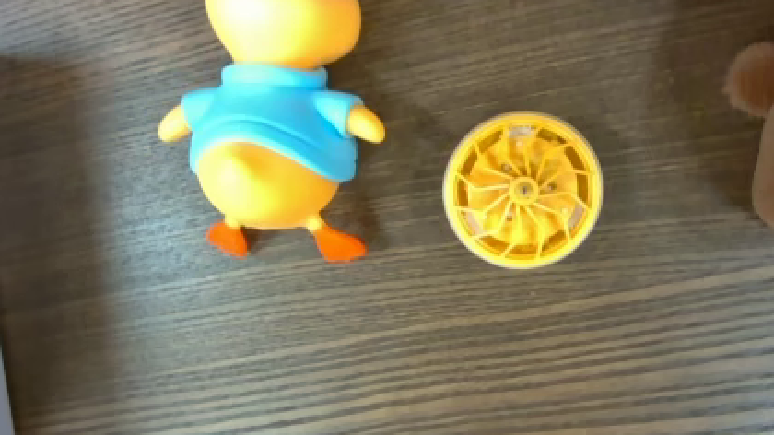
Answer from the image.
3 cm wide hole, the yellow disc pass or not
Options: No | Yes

No

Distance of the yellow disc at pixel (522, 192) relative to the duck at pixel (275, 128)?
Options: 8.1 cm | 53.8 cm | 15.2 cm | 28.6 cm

8.1 cm

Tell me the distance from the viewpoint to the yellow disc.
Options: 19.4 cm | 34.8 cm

19.4 cm

